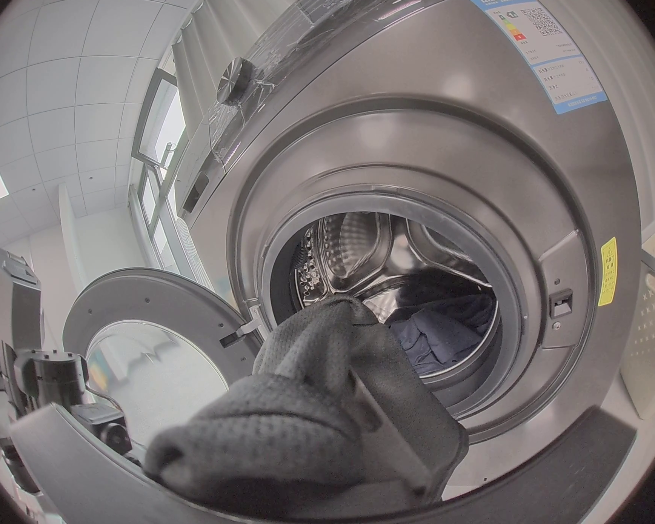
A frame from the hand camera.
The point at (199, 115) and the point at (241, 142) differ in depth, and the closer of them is the point at (241, 142).
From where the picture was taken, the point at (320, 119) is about 5.7 inches away.
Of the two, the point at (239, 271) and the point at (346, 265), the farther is the point at (346, 265).
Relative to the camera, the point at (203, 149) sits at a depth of 8.9 inches.
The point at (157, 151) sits 73.8 inches from the camera.
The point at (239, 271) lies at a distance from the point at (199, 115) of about 52.0 inches.
